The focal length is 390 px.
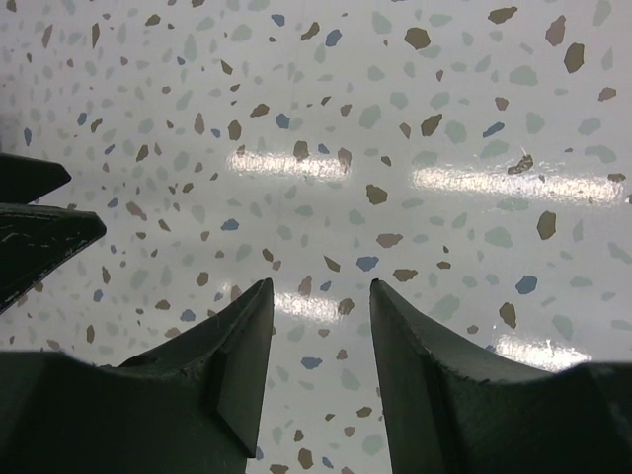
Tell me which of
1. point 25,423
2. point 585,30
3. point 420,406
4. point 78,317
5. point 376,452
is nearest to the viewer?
point 25,423

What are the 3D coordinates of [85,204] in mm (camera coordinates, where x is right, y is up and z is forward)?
(-264, 42, 427)

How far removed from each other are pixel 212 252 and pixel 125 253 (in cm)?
10.9

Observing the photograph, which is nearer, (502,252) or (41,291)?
(502,252)

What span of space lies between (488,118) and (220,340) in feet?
0.906

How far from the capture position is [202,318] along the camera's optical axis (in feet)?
1.245

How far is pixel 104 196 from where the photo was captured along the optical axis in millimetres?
418

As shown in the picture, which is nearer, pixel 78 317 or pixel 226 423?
pixel 226 423

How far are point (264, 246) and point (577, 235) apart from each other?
24.9 centimetres

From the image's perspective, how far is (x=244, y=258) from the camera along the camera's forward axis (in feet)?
1.188

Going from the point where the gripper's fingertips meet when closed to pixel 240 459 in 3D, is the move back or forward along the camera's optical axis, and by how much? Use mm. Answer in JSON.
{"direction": "back", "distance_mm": 54}

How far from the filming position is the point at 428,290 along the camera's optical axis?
0.308 metres

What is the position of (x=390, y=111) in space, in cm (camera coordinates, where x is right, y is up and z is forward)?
(5.4, 10.7, 31.4)

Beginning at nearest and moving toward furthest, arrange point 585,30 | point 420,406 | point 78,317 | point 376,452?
point 420,406
point 585,30
point 376,452
point 78,317

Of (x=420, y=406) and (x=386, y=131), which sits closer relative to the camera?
(x=420, y=406)

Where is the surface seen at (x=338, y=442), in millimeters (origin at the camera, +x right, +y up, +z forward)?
(12, -174, 337)

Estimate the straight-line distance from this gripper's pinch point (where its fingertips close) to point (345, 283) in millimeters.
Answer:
183

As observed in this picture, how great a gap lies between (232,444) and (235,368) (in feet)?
0.055

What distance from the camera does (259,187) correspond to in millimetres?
355

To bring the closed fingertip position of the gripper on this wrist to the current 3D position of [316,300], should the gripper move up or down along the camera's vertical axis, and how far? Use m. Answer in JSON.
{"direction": "down", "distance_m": 0.032}

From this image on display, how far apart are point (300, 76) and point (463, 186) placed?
16.8 cm

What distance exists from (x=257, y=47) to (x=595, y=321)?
353 mm

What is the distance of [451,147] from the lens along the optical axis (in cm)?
30.0

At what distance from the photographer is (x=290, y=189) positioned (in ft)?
1.132

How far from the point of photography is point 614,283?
10.50 inches

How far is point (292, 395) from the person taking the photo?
0.350 m

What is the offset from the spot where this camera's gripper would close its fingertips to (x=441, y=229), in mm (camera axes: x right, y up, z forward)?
(94, 28, 155)
